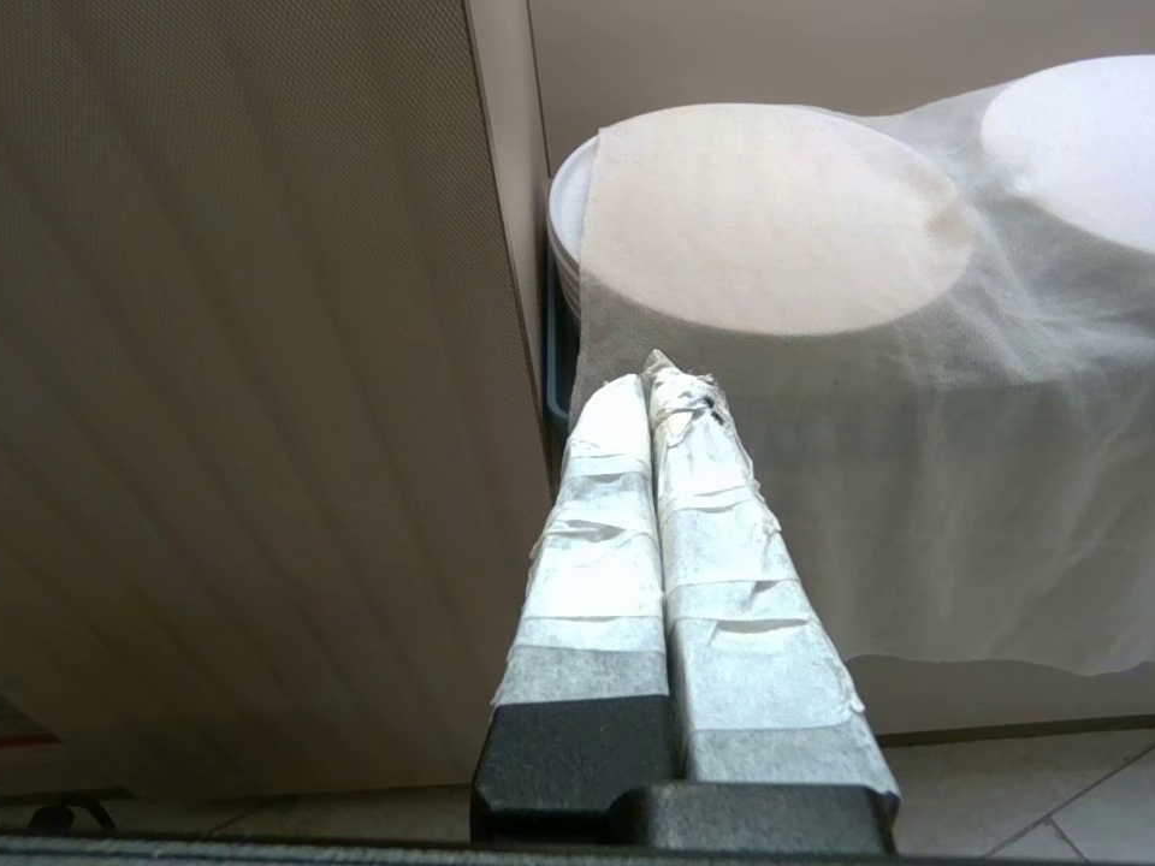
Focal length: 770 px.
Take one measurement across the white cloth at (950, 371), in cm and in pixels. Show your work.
Actual span ~ 39.2 cm
Edge pixels: (950, 99), (950, 662)
Span in pixels = 662 - 99 = 563 px
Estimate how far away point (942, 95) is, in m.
0.625
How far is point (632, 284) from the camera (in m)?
0.391
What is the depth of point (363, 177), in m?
0.270
